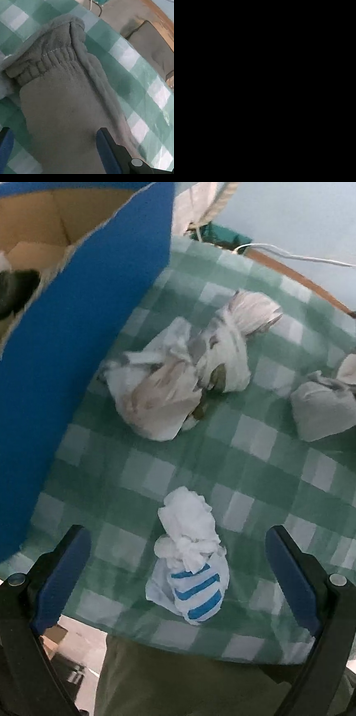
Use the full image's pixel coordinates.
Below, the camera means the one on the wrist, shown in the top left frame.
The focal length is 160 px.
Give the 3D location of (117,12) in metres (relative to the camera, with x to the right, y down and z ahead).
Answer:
(0.236, -0.519, 1.027)

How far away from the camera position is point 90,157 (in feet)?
0.416

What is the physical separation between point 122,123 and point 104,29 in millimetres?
116

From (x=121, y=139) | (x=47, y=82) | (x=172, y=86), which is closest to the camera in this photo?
(x=47, y=82)

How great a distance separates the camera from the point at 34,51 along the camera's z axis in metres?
0.115

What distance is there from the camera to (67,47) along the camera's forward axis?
0.407ft

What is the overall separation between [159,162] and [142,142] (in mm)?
47

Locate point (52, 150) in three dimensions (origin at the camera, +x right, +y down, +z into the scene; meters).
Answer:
(-0.027, 0.053, 0.122)

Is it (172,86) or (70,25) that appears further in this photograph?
(172,86)

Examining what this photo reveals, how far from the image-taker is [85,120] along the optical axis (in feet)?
0.408

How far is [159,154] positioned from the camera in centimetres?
18.8

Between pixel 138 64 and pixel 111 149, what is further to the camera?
pixel 138 64

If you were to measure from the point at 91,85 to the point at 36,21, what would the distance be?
0.114m

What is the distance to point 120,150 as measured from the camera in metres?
0.090

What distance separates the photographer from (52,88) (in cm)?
11.8

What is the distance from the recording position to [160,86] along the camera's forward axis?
19.8 centimetres

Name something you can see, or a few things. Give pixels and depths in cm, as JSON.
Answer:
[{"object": "long grey fleece sock", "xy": [62, 104], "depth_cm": 12.0}]

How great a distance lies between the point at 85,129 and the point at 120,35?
0.132m
